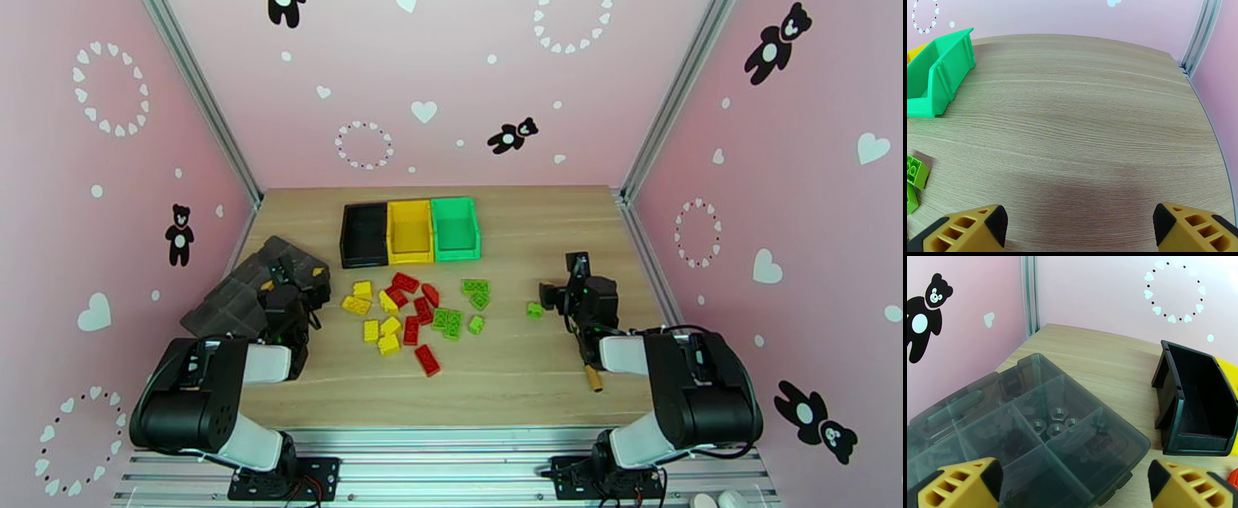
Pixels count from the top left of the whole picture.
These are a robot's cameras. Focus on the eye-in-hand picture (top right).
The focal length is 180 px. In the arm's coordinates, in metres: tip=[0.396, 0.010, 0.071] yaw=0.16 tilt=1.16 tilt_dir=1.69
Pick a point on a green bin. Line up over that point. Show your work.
Green bin: at (936, 79)
Going straight down, the gripper lands at: (1073, 229)
Gap right in the image ~ -0.198 m
Gap up in the image ~ 0.140 m
Image right, in the arm's axes = (cos(yaw), sin(yaw)) = (cos(0.16), sin(0.16)) = (0.987, 0.159)
Image up, in the arm's axes = (-sin(yaw), cos(yaw)) = (-0.159, 0.987)
Move = gap right * image right + gap up * image up = -0.198 * (0.987, 0.159) + 0.140 * (-0.159, 0.987) = (-0.218, 0.107) m
Goal = tip + move = (0.396, 0.010) + (-0.218, 0.107) = (0.178, 0.117) m
Length of the move = sqrt((-0.218)**2 + 0.107**2) = 0.243 m
Lined up already (within 0.02 m)? 0.243 >= 0.02, so no
